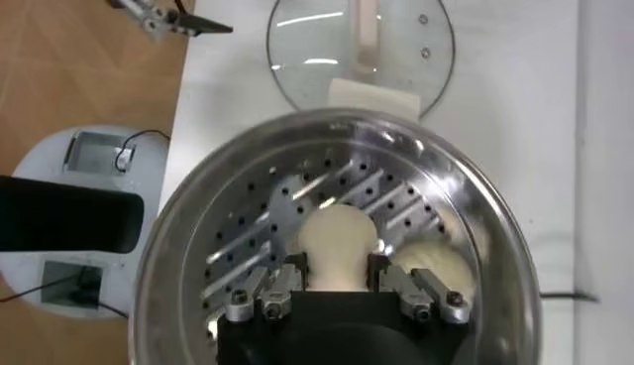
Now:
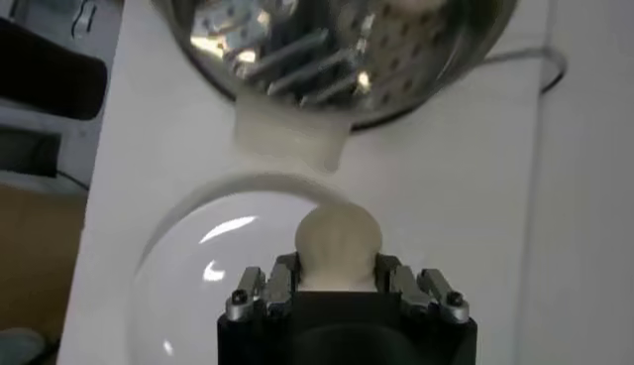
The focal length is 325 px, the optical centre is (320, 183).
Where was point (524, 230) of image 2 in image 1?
out of view
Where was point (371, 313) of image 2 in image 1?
on the gripper
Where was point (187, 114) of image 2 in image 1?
hidden
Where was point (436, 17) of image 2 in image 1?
hidden
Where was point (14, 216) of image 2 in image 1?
[63, 328]
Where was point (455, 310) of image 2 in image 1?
on the gripper
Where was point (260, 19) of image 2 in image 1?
hidden
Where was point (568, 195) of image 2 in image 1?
out of view
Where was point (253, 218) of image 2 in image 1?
out of view
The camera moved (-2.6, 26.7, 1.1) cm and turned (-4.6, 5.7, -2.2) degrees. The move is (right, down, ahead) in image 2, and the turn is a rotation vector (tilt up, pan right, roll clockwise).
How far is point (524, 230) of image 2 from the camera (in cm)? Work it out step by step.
Match in image 1: out of view, so can't triangulate
Depth ~ 45.9 cm
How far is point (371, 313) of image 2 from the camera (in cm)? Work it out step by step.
Match in image 1: it moves with the camera, so can't triangulate
Depth ~ 14.5 cm
